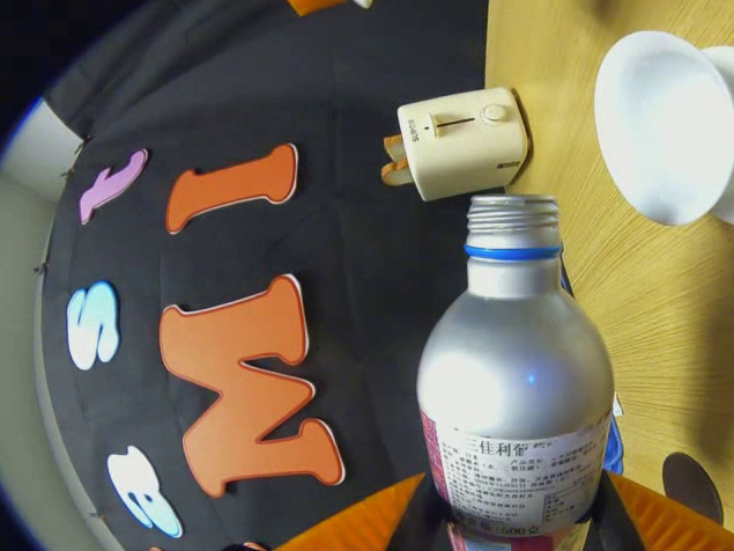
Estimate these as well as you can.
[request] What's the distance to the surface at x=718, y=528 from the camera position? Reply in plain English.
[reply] Looking through the camera, the surface at x=718, y=528 is about 4.3 centimetres away.
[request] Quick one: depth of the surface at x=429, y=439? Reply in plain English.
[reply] The camera sees the surface at x=429, y=439 at a depth of 9.8 centimetres.
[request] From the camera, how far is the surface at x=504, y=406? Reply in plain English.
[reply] The scene depth at the surface at x=504, y=406 is 7.7 centimetres.
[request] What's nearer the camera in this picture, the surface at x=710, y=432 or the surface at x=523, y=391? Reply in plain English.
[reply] Comparing the surface at x=710, y=432 and the surface at x=523, y=391, the smaller distance from the camera belongs to the surface at x=523, y=391.
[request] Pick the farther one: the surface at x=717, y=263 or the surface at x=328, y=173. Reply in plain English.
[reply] Of the surface at x=717, y=263 and the surface at x=328, y=173, the more remote from the camera is the surface at x=328, y=173.
